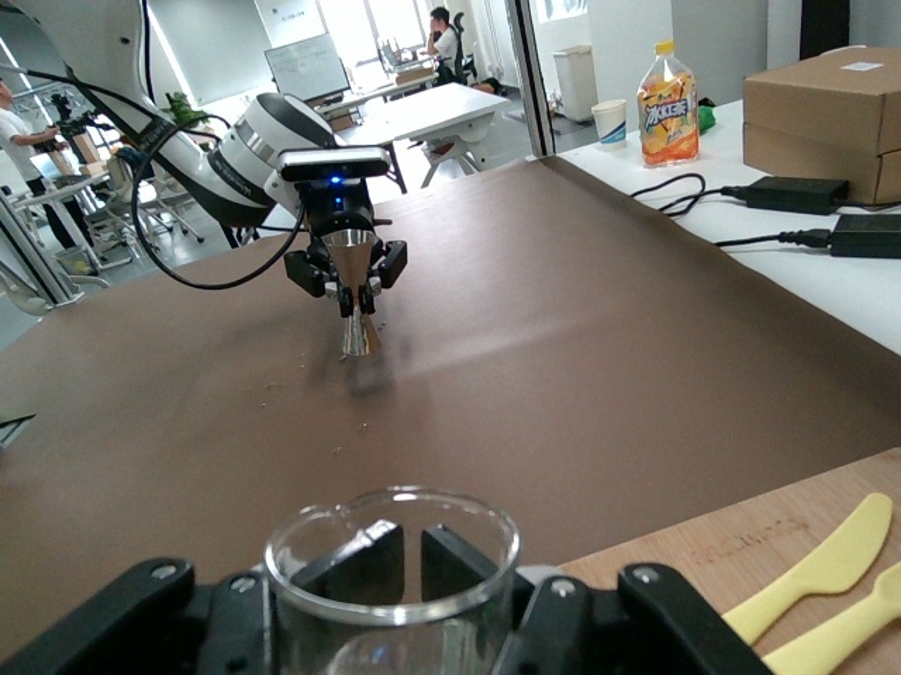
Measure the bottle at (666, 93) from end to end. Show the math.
Actual size ≈ 19.8 cm
Endpoints: (663, 43), (671, 164)
Size in pixels = √((671 - 663)² + (164 - 43)²) = 121 px
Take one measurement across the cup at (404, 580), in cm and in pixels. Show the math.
Actual size ≈ 4.7 cm
Endpoints: (271, 580), (513, 580)
Size in pixels = 513 - 271 = 242 px
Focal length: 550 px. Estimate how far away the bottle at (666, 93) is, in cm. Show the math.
Distance from the camera = focal length · actual size / size in pixels = 550 · 19.8 / 121 = 90.0 cm
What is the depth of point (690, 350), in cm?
49.6
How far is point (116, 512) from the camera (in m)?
0.512
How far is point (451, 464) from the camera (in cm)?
45.0
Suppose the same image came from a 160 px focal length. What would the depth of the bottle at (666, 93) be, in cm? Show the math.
Distance from the camera = focal length · actual size / size in pixels = 160 · 19.8 / 121 = 26.2 cm
